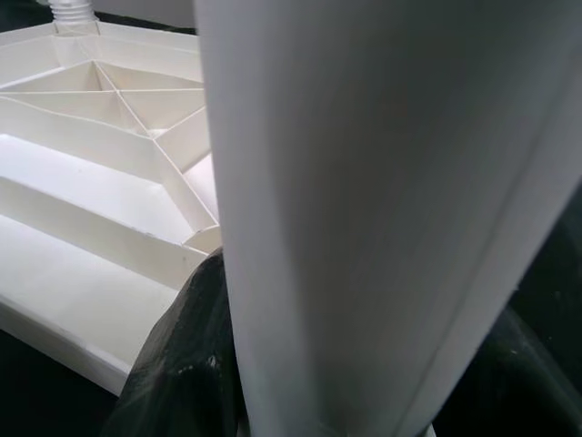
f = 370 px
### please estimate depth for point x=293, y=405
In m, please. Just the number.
0.057

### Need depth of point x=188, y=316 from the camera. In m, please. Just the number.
0.061

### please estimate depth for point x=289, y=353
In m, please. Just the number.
0.054

